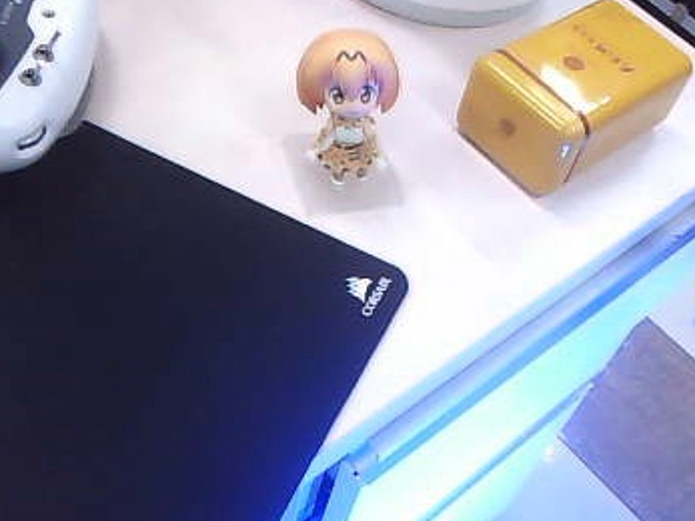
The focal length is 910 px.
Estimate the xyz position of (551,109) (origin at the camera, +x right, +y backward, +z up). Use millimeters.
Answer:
(120, -530, 89)

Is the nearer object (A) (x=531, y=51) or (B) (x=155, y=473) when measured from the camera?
(B) (x=155, y=473)

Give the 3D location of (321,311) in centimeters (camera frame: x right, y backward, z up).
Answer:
(-1.4, -48.4, -2.7)

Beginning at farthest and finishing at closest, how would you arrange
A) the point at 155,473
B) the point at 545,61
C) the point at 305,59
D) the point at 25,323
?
the point at 545,61, the point at 305,59, the point at 25,323, the point at 155,473

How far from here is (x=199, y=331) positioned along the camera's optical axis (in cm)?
46.4

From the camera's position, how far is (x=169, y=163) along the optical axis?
1.745 ft

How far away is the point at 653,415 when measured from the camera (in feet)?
4.482

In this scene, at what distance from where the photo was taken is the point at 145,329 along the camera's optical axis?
460 millimetres

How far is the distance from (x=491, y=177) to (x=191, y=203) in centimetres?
18.8

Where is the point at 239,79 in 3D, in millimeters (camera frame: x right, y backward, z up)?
(-69, -592, 117)

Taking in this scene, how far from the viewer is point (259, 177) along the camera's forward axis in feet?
1.774

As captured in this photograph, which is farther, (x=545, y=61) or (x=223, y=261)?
(x=545, y=61)

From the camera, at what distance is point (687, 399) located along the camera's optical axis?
1.393 metres

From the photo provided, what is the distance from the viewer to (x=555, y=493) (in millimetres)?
1263

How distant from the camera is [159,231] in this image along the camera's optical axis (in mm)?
500

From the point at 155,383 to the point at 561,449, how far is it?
3.207 ft

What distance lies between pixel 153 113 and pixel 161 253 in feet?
0.365

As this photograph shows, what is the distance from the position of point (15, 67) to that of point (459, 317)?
26.6 cm

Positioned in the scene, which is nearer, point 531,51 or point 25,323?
point 25,323

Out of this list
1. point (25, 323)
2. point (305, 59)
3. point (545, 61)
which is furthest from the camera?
point (545, 61)

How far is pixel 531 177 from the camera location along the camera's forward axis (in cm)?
55.8

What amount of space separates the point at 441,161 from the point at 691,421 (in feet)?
3.205

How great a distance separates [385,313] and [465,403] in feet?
0.224
